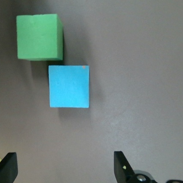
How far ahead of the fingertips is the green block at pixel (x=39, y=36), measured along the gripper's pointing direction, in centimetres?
8.8 centimetres
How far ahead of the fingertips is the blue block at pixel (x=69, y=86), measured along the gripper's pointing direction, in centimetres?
8.4 centimetres
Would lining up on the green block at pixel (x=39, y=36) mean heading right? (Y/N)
N
